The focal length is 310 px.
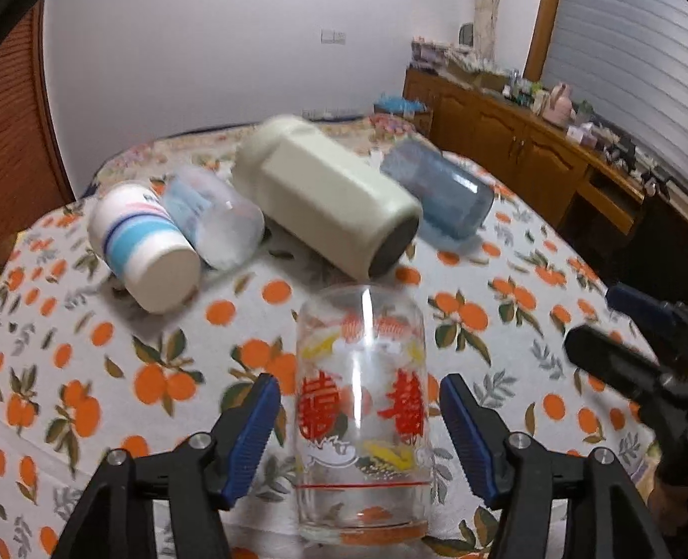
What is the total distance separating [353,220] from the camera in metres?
0.181

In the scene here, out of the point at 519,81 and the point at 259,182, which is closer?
the point at 259,182

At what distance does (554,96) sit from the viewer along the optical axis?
3.487 ft

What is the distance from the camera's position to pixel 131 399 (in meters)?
0.140

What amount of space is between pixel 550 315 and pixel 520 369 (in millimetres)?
75

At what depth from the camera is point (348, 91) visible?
1924 mm

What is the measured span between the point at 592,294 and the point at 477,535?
0.272m

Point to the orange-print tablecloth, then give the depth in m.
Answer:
(113,368), 0.151 m

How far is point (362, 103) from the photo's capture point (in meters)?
2.028

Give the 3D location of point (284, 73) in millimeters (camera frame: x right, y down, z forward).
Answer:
(-410, -1361, 1680)

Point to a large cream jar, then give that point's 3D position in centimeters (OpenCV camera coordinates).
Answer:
(324, 208), at (-1.2, -4.4, 18.8)

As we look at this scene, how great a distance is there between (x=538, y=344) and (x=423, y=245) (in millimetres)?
130

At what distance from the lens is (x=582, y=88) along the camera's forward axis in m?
1.092

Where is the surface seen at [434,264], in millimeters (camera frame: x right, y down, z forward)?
(74, -13, 249)

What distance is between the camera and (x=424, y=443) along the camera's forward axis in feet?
0.320

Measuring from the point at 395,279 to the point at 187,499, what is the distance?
20.3 centimetres

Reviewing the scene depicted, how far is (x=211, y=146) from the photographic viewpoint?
40.73 inches

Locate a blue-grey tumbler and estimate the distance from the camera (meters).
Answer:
[439, 198], 0.252 meters

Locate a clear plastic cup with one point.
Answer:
[218, 223]

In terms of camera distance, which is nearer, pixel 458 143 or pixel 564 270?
pixel 564 270

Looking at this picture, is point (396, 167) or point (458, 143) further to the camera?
point (458, 143)
